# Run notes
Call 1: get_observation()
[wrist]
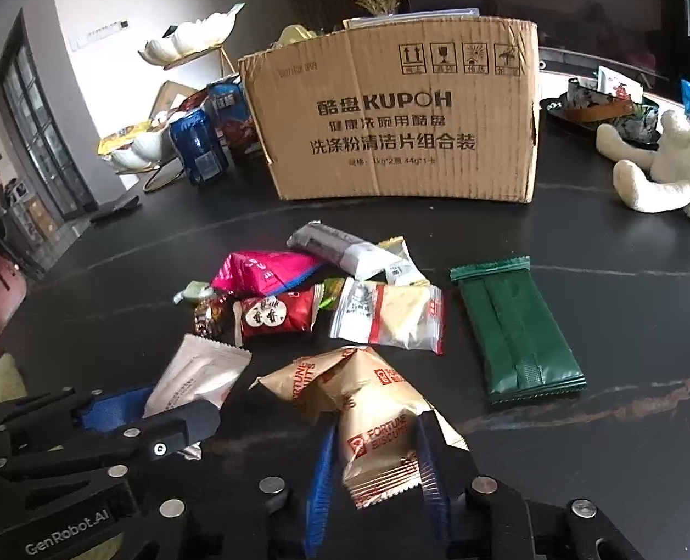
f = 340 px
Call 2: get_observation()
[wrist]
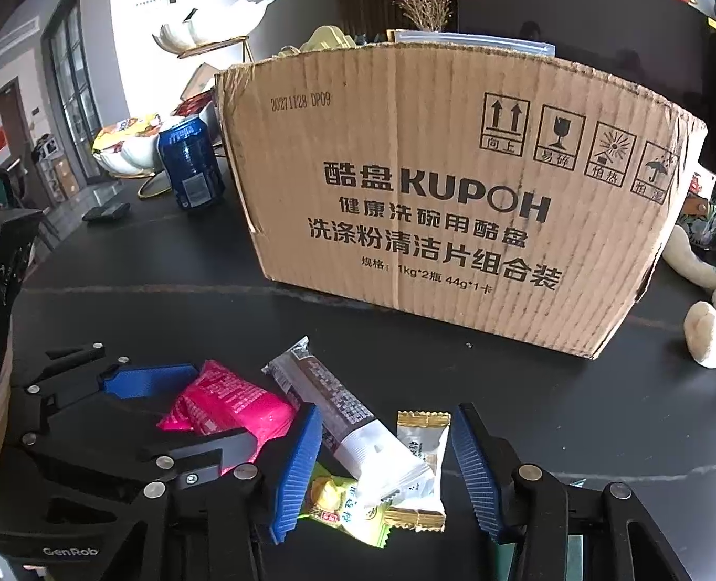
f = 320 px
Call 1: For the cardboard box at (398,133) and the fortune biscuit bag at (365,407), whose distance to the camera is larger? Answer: The cardboard box
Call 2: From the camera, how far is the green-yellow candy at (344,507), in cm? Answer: Approx. 11.3 centimeters
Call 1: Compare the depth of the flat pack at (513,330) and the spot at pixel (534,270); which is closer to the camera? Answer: The flat pack at (513,330)
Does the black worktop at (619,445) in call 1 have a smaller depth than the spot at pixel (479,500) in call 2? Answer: No
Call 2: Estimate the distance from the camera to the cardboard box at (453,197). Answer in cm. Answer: Approx. 13.1 centimeters
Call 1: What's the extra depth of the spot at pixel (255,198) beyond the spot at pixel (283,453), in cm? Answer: Approx. 21.9 centimeters
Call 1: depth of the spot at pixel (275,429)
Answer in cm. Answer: Approx. 16.0 centimeters
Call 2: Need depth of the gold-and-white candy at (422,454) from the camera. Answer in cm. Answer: Approx. 12.8 centimeters
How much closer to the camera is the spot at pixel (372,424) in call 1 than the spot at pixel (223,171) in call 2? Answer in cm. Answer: 28.5 centimeters
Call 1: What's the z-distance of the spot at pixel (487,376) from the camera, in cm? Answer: Approx. 14.7 centimeters
